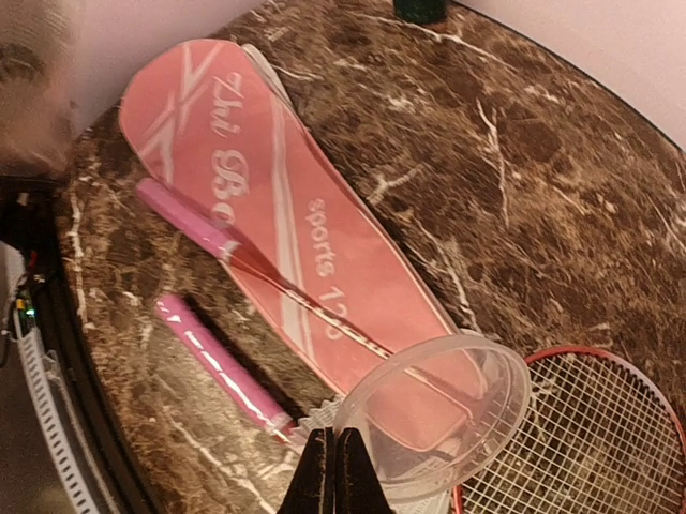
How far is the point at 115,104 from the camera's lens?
0.534 metres

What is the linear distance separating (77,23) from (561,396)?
0.811 metres

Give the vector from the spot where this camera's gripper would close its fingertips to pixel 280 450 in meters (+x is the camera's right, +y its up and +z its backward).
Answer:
(-0.045, -0.110, -0.184)

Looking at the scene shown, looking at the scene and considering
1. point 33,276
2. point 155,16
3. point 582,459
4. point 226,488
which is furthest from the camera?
point 155,16

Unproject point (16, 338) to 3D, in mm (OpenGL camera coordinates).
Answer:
(-448, -115, -377)

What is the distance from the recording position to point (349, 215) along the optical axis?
1.058 feet

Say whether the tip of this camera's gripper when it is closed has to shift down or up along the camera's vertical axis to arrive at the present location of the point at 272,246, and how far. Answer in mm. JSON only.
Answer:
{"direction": "up", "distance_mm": 62}

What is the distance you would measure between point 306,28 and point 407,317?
476 millimetres

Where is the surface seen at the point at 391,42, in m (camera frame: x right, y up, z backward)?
(0.082, 0.302, -0.451)

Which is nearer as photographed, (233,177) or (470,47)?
(233,177)

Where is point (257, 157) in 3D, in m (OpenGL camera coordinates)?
(-0.084, 0.110, -0.392)

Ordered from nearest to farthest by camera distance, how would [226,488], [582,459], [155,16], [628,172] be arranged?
1. [582,459]
2. [226,488]
3. [628,172]
4. [155,16]

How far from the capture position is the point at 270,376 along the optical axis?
0.305 meters

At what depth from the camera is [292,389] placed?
11.71 inches

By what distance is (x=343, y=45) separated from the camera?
0.464 metres

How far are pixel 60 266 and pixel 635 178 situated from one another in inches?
28.46

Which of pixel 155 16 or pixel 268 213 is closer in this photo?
pixel 268 213

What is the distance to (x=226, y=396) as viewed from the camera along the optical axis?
0.304 meters

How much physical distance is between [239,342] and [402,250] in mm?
171

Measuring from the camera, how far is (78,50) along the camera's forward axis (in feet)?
1.485

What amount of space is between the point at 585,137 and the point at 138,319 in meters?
0.538

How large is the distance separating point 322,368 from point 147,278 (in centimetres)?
22.3

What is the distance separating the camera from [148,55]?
21.30 inches

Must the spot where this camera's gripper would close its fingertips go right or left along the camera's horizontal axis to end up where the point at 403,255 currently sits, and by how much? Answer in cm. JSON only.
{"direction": "right", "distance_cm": 6.0}

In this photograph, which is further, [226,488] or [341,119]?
[341,119]

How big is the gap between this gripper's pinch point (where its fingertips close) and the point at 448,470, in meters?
0.050

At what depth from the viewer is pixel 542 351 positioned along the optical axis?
0.253 meters
